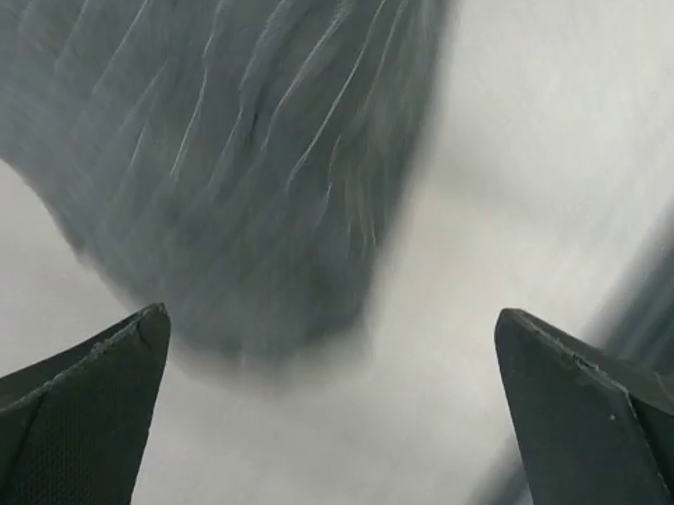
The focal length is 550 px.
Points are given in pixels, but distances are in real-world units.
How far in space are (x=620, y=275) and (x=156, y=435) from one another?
0.288 meters

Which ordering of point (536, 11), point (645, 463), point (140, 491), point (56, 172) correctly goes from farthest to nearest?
point (140, 491) → point (56, 172) → point (536, 11) → point (645, 463)

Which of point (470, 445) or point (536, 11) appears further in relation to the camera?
point (470, 445)

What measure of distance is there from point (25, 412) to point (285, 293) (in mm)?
226

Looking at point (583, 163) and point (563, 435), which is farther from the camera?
point (583, 163)

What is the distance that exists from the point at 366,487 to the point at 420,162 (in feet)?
0.652

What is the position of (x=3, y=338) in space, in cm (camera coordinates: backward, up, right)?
(-34.8, -5.4, -21.0)

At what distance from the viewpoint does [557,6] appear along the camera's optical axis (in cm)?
24.6

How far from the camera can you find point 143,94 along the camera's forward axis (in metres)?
0.285

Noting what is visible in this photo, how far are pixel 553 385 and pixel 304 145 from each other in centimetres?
19.4

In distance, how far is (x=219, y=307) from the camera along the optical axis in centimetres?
31.6

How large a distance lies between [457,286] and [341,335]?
0.230 feet

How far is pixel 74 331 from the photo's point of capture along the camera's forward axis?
1.108 ft

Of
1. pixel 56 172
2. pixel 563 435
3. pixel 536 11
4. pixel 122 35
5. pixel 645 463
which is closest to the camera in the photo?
pixel 645 463

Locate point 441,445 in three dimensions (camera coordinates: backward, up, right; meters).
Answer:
(-0.317, -0.112, 0.061)

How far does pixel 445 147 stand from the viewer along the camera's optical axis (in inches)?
10.68

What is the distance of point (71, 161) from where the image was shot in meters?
0.305

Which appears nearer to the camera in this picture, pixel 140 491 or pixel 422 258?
pixel 422 258

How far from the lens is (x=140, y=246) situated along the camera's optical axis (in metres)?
0.311

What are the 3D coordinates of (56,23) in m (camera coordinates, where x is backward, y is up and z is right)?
(-0.282, 0.118, -0.144)

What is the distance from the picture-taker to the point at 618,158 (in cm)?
25.9

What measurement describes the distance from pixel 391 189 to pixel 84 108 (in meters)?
0.169

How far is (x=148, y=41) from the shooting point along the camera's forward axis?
0.275 m
